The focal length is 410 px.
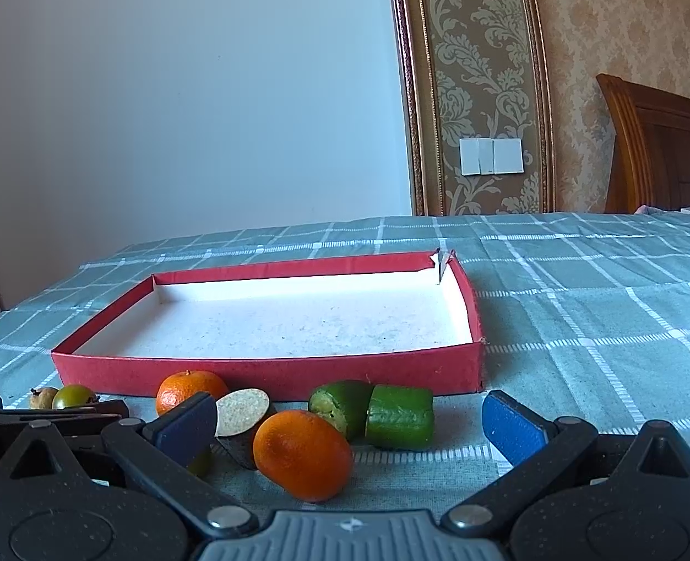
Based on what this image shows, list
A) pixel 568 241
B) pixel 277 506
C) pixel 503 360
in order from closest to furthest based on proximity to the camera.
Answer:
pixel 277 506 → pixel 503 360 → pixel 568 241

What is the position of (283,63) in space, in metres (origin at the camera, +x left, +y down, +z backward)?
(0.144, -0.509, -0.863)

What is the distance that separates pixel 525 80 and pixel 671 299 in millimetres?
790

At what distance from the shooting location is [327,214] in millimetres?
978

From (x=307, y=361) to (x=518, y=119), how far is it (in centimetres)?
93.7

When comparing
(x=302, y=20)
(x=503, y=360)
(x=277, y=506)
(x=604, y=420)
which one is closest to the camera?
(x=277, y=506)

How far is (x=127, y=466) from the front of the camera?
0.220 ft

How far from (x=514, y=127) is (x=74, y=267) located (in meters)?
1.199

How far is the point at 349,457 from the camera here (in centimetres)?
16.4

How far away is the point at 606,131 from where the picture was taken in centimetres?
100.4

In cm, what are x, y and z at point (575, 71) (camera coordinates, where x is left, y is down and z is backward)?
(-65.7, -60.8, -94.0)

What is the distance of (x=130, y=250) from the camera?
753mm

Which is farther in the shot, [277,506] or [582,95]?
[582,95]

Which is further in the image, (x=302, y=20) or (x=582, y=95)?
(x=582, y=95)

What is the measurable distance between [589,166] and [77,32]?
1.473 meters

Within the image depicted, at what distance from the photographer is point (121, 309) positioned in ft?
1.184

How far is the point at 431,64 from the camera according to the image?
844mm

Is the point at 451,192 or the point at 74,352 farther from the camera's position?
the point at 451,192

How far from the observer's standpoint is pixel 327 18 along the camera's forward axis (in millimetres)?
832

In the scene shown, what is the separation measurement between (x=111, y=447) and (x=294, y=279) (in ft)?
1.120

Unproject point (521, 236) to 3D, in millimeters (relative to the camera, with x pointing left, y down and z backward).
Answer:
(-254, -66, -555)

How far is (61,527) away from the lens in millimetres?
43

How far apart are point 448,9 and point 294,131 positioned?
19.05 inches
